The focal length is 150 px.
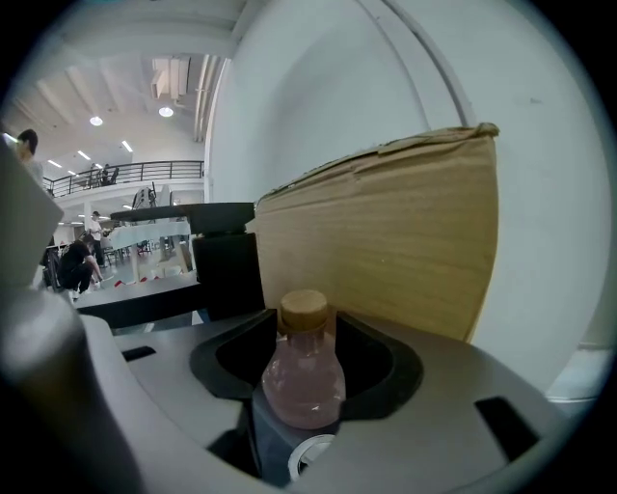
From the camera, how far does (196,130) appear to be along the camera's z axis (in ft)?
14.534

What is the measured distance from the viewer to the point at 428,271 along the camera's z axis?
0.206 feet

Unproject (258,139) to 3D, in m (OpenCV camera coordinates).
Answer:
(-0.119, -0.255, 0.302)

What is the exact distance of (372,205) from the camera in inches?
3.39

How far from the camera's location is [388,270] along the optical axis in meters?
0.082

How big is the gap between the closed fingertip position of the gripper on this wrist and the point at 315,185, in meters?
0.110

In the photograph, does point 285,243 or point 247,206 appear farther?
point 285,243

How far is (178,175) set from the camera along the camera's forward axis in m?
4.832

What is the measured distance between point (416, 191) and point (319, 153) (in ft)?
0.440

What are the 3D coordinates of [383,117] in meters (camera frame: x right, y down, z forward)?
(0.067, -0.112, 0.096)

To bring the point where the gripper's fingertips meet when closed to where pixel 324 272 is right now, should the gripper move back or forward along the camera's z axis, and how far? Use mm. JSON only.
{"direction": "forward", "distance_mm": 22}

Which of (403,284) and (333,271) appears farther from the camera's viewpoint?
(333,271)

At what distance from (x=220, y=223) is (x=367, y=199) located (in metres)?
0.102

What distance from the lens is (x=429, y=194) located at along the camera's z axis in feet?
0.193

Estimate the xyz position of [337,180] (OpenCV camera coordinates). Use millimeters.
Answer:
(24, -49, 107)

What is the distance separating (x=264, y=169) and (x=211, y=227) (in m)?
0.245

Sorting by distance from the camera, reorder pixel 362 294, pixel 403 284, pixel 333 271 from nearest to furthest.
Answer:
pixel 403 284
pixel 362 294
pixel 333 271

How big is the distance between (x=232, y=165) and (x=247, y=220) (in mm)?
597

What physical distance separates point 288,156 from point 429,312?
0.825 ft

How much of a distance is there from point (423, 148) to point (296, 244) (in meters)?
0.140

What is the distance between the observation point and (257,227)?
0.270 meters

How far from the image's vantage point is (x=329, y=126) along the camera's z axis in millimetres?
143

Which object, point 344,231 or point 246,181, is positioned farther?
point 246,181

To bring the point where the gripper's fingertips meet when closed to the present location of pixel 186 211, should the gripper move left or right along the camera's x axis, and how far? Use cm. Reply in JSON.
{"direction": "left", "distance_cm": 7.2}

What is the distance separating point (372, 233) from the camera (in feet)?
0.290

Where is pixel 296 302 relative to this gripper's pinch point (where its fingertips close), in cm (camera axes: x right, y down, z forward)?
(0.0, -1.4, -1.6)

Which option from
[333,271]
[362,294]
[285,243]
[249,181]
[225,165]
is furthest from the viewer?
[225,165]
